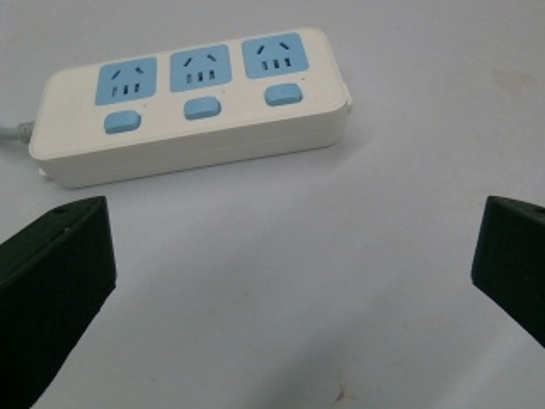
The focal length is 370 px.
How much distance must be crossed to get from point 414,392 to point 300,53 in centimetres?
17.2

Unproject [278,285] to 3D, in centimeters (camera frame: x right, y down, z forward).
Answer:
(0.3, 3.7, 16.7)

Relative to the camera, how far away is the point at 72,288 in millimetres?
74

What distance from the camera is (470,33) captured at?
0.807 ft

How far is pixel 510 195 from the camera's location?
0.596ft

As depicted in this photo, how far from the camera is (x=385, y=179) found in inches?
7.55

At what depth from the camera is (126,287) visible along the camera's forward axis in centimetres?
17.3

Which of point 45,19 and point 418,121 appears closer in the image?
point 418,121

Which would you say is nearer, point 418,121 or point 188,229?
point 188,229

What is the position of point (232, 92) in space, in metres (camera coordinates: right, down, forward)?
(-0.021, -0.058, 0.193)

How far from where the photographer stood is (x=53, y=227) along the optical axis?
75mm

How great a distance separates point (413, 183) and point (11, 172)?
229 millimetres

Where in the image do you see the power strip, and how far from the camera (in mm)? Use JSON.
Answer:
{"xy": [195, 103], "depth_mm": 188}

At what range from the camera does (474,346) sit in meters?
0.148

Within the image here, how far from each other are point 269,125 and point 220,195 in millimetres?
45

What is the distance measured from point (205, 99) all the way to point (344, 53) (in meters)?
0.110

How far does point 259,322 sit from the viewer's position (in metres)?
0.159

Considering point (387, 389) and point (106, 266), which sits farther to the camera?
point (387, 389)
